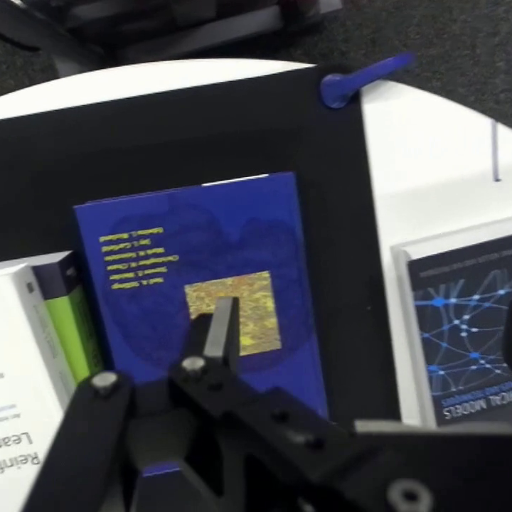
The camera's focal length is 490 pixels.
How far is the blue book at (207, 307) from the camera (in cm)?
42.9
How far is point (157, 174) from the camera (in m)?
0.43
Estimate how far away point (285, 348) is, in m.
0.45
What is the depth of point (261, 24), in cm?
101.7
